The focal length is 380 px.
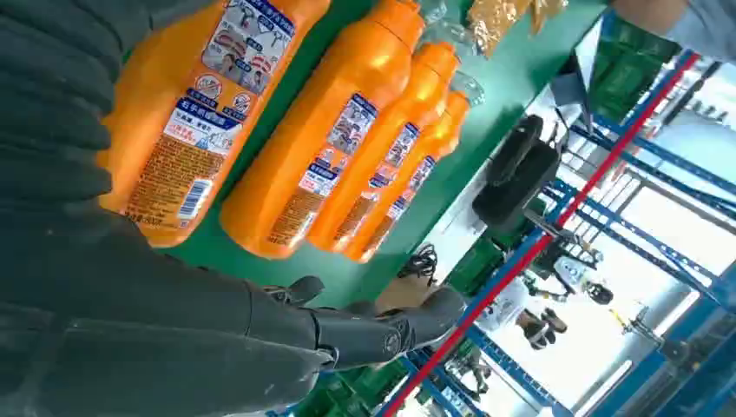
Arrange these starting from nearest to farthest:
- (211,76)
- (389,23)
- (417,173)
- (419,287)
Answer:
(211,76), (389,23), (417,173), (419,287)

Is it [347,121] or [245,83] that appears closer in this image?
[245,83]

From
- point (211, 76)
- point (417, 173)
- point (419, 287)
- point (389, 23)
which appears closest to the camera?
point (211, 76)

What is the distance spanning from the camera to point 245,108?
0.25m

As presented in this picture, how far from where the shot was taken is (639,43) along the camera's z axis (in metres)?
1.90

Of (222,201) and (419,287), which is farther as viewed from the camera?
(419,287)

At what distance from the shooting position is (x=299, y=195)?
0.35 metres

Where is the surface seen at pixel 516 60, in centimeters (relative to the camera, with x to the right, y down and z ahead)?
(24.9, -25.3, 62.6)

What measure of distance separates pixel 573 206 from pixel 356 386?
1.75 m

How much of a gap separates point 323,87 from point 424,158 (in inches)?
7.96

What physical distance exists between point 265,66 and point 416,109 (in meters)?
0.20

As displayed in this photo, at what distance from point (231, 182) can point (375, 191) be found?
0.16 meters

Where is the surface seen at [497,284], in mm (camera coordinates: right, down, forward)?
(748, 423, 2165)

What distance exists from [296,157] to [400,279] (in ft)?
2.01

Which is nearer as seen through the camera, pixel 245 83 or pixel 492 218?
pixel 245 83

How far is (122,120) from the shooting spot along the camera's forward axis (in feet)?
0.69

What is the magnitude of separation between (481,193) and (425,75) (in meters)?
0.64

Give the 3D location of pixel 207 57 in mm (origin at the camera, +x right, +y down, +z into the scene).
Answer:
(-94, -89, 216)

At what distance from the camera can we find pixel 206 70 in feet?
0.72

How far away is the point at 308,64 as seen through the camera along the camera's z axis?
1.123 ft

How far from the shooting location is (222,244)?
41.0 centimetres

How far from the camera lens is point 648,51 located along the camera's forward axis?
191.1 cm

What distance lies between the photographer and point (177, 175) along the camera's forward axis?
0.24 meters
